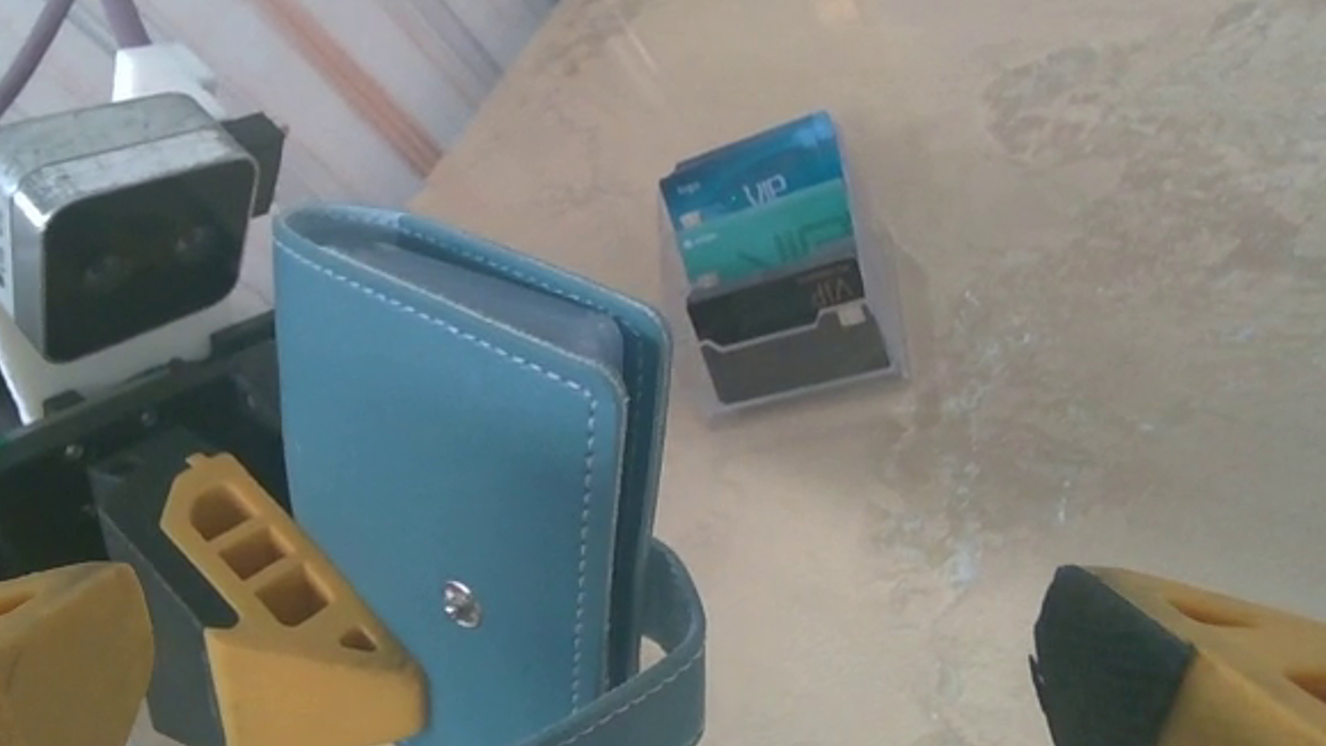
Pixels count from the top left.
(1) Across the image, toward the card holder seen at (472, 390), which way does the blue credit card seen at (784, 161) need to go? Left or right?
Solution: left
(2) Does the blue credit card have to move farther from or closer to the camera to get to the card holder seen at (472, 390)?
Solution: closer
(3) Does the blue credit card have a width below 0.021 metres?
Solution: nope
